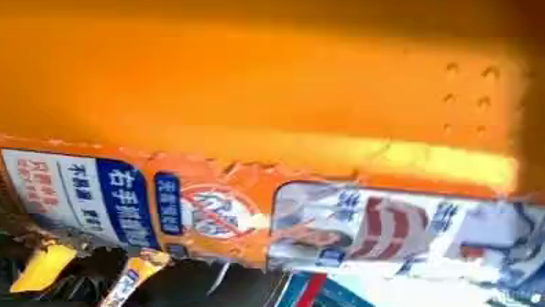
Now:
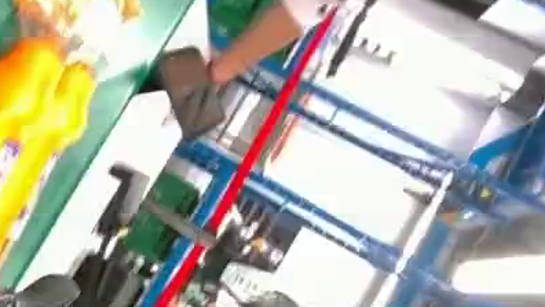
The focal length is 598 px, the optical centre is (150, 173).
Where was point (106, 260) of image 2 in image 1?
out of view
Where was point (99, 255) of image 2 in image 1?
out of view
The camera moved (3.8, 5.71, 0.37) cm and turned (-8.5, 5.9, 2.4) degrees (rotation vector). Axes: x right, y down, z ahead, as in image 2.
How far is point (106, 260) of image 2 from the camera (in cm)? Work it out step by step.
In image 1: out of view, so can't triangulate
Depth by eye ~ 127.1 cm
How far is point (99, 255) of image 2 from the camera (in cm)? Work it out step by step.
In image 1: out of view, so can't triangulate
Depth by eye ~ 126.5 cm
